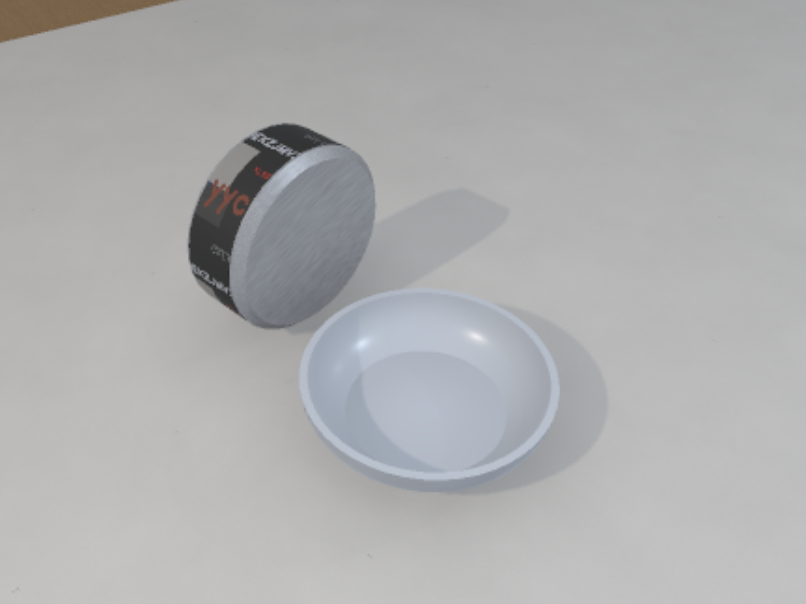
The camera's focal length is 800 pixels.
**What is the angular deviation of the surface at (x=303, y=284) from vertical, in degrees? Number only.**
0

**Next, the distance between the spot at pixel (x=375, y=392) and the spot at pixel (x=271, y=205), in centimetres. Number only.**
8.7

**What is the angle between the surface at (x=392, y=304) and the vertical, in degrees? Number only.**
14

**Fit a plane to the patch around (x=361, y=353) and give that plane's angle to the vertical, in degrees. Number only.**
52

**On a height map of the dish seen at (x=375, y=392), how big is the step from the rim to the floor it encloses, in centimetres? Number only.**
2.1

